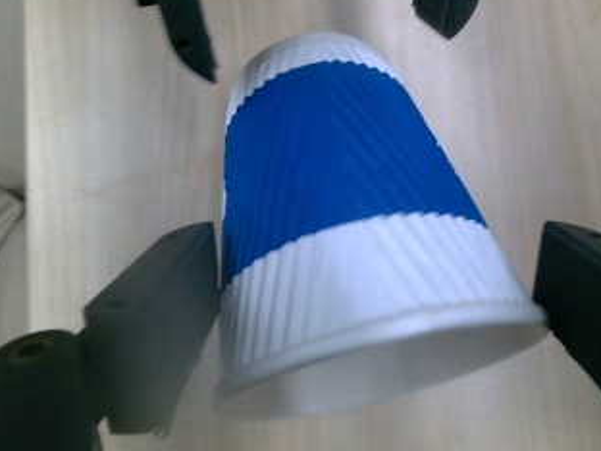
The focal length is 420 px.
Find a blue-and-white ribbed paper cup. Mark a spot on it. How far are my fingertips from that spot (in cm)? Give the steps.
Where the fingertips would meet: pixel (371, 251), depth ~ 11.2 cm
Blue-and-white ribbed paper cup: pixel (355, 228), depth ~ 8.0 cm
Forward = object depth - fingertip depth = 8.0 - 11.2 = -3.2 cm
Right of the fingertips ~ -0.6 cm
Down from the fingertips ~ -0.7 cm
Distance = sqrt(forward**2 + right**2 + down**2) = sqrt((-3.2)**2 + (-0.6)**2 + (-0.7)**2) = 3.3 cm
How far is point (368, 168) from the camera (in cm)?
8.9
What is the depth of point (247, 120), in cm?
9.6
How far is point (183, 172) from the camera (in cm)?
16.4
